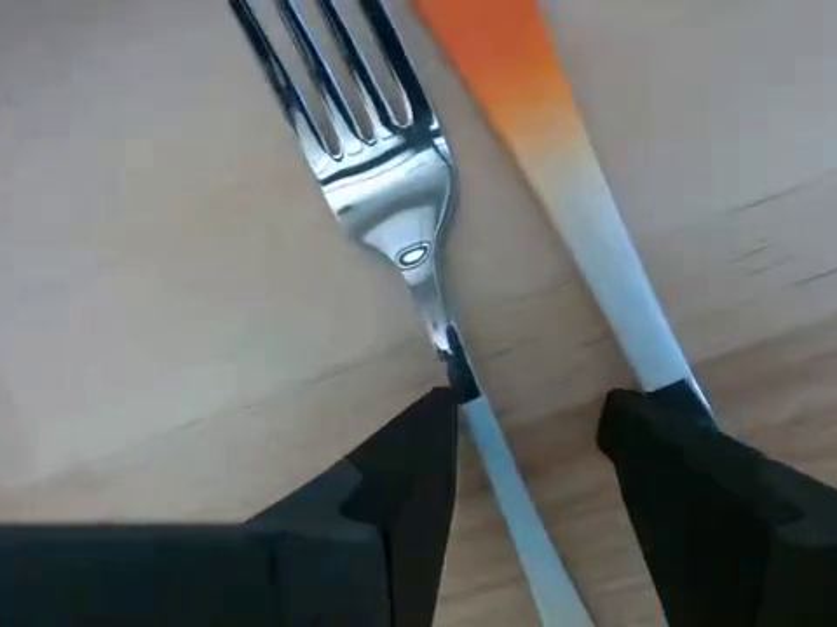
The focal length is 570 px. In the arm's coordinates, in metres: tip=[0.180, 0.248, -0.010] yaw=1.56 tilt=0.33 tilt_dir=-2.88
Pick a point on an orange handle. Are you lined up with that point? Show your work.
Orange handle: pixel (530, 121)
Going straight down, the gripper lands at: (545, 418)
Offset right in the picture: about -0.003 m
Offset up in the picture: about 0.055 m
Picture right, in the arm's axes = (cos(yaw), sin(yaw)) = (cos(1.56), sin(1.56)) = (0.011, 1.000)
Picture up, in the arm's axes = (-sin(yaw), cos(yaw)) = (-1.000, 0.011)
Move = offset right * picture right + offset up * picture up = -0.003 * (0.011, 1.000) + 0.055 * (-1.000, 0.011) = (-0.055, -0.002) m
New position = tip + move = (0.180, 0.248) + (-0.055, -0.002) = (0.125, 0.246) m
Length of the move = sqrt((-0.055)^2 + (-0.002)^2) = 0.055 m
Lined up (within 0.02 m)? 0.055 >= 0.02, so no
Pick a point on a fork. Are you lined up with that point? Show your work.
Fork: pixel (387, 192)
Going straight down, the gripper lands at: (545, 418)
Offset right in the picture: about -0.028 m
Offset up in the picture: about 0.043 m
Picture right, in the arm's axes = (cos(yaw), sin(yaw)) = (cos(1.56), sin(1.56)) = (0.011, 1.000)
Picture up, in the arm's axes = (-sin(yaw), cos(yaw)) = (-1.000, 0.011)
Move = offset right * picture right + offset up * picture up = -0.028 * (0.011, 1.000) + 0.043 * (-1.000, 0.011) = (-0.043, -0.028) m
New position = tip + move = (0.180, 0.248) + (-0.043, -0.028) = (0.137, 0.220) m
Length of the move = sqrt((-0.043)^2 + (-0.028)^2) = 0.051 m
Lined up (within 0.02 m)? 0.051 >= 0.02, so no
